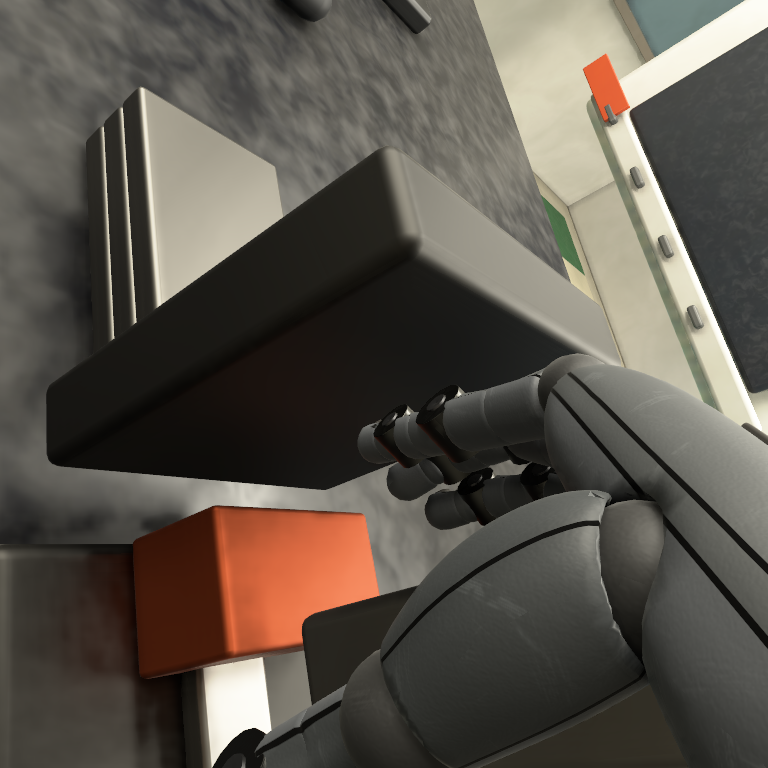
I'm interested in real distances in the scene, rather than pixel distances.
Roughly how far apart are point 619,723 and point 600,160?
19.130 ft

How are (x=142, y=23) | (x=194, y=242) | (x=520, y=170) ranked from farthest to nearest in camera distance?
(x=520, y=170), (x=142, y=23), (x=194, y=242)

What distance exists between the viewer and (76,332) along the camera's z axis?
0.393 m

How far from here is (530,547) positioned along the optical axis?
0.079 meters

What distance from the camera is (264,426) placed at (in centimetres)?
28.7

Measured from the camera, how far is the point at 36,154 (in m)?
0.419

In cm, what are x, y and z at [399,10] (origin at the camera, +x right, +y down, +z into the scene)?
(2.6, -62.3, 110.8)

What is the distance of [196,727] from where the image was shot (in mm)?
282

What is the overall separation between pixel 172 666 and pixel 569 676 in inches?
9.29

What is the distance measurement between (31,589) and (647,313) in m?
5.554

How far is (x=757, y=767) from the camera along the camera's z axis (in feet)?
0.182

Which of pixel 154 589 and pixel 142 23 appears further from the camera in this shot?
pixel 142 23

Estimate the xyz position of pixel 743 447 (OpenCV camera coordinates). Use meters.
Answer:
(0.043, 0.008, 0.080)

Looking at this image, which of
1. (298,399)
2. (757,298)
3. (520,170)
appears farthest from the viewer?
(757,298)

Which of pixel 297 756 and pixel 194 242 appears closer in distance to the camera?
pixel 297 756

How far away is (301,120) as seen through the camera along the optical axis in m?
0.715

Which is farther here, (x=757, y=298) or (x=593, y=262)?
(x=593, y=262)

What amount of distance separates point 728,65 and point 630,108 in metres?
0.377

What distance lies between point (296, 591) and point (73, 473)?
15.2 centimetres

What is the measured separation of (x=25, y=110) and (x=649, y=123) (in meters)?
2.514

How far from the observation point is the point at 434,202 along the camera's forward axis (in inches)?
7.93

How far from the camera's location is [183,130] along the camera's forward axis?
43.8 cm

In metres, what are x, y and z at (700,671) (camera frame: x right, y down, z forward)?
(0.029, 0.027, 0.062)
